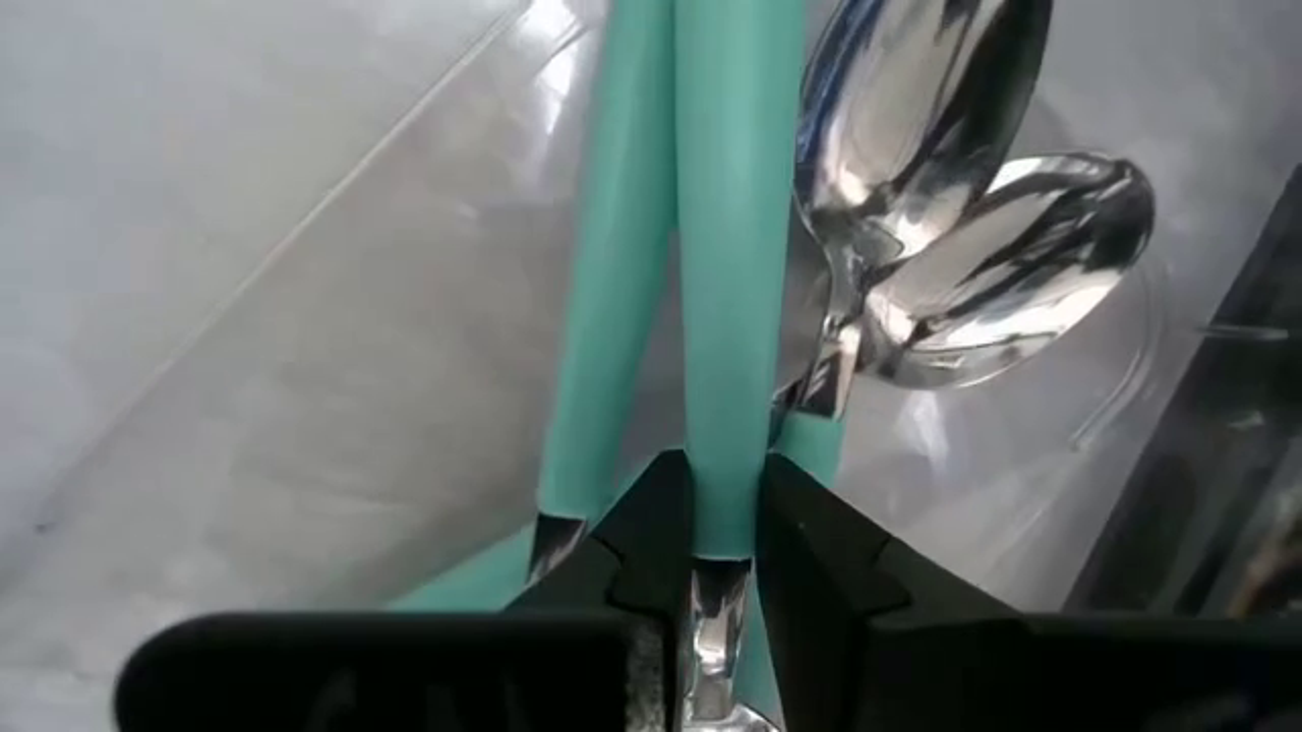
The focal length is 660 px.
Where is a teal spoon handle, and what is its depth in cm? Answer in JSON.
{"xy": [625, 204], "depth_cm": 10.0}
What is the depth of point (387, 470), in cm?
12.5
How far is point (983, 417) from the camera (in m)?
0.147
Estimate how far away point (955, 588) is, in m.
0.063
